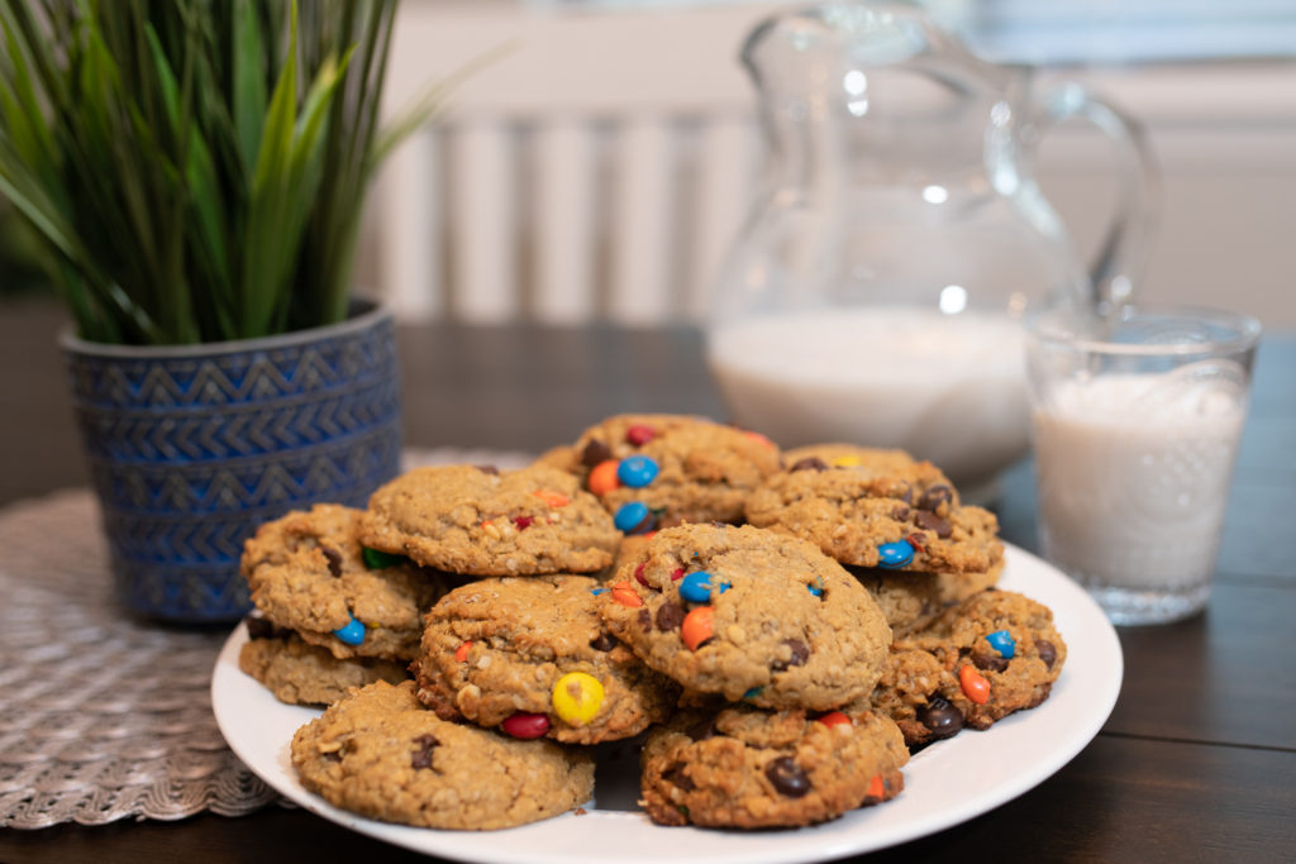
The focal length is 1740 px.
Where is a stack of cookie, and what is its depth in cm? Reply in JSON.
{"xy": [644, 629], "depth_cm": 46.9}
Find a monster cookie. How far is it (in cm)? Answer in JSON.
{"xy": [434, 767], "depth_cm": 45.9}
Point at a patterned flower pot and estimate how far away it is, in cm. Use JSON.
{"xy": [228, 449], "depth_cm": 60.3}
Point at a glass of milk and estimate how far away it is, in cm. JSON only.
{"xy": [1138, 448], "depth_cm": 60.5}
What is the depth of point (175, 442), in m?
0.598
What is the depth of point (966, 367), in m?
0.676
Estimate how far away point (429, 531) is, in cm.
51.5
